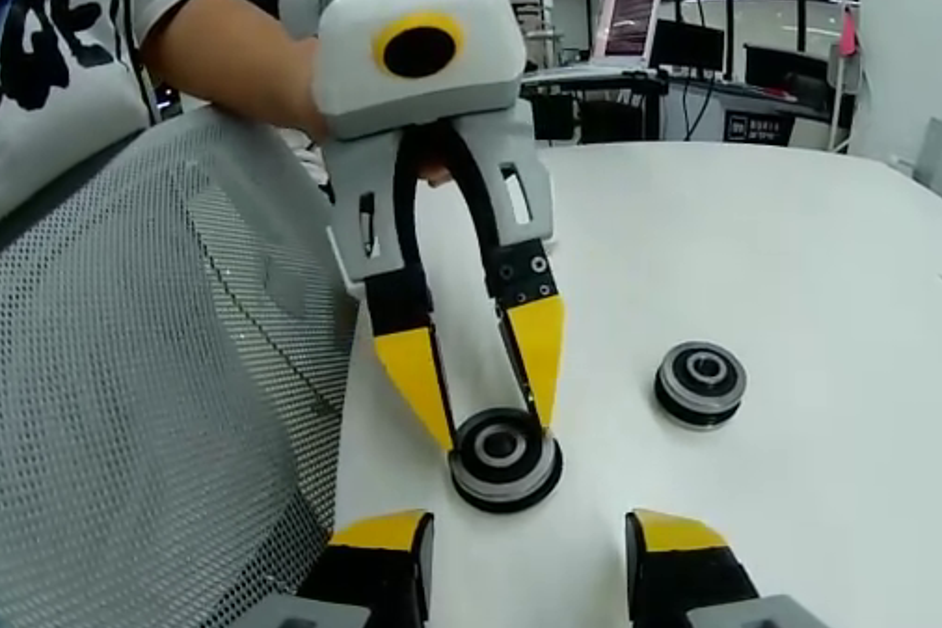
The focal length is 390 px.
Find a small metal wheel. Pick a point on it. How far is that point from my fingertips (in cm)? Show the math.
Where the fingertips would meet: at (527, 509), depth ≈ 12.5 cm
Small metal wheel: at (507, 466), depth ≈ 13.8 cm
Forward = object depth - fingertip depth = 13.8 - 12.5 = 1.3 cm
Right of the fingertips ≈ -0.7 cm
Down from the fingertips ≈ -1.2 cm
Straight-line distance = sqrt(forward^2 + right^2 + down^2) = sqrt(1.3^2 + (-0.7)^2 + (-1.2)^2) = 1.9 cm
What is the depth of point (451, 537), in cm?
13.6
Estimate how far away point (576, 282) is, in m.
0.26
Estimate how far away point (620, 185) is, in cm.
40.5
